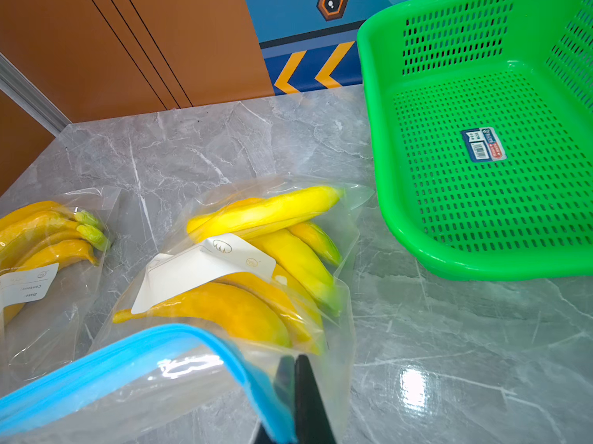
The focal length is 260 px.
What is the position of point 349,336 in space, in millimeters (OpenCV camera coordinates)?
(49, 99, 243)

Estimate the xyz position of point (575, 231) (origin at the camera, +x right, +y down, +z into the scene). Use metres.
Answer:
(0.256, 0.008, 0.242)

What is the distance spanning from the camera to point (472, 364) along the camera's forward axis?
0.211 metres

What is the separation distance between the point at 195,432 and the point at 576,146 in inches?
18.62

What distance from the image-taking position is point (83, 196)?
0.455 m

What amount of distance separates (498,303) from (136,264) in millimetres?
422

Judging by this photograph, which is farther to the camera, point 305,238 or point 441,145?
point 441,145

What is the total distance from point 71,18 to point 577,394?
2.761 ft

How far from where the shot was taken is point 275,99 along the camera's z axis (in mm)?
499

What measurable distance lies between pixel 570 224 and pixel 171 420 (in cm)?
40.9

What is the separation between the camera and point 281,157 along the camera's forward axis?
405 millimetres

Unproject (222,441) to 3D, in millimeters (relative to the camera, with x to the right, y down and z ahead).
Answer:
(-64, 177, 226)

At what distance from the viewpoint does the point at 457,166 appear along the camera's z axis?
1.016 feet

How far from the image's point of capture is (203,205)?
0.392 m

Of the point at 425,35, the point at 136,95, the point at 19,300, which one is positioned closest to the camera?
the point at 19,300

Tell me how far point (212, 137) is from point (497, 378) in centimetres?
49.0

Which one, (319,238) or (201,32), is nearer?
(319,238)

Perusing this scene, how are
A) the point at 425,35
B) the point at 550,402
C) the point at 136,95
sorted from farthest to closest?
the point at 136,95 > the point at 425,35 > the point at 550,402

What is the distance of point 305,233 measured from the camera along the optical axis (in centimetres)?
25.8

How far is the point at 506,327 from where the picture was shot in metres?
0.219

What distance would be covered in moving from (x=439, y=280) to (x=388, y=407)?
0.114 meters

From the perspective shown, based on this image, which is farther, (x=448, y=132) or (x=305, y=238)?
(x=448, y=132)

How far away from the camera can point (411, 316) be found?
0.241 m
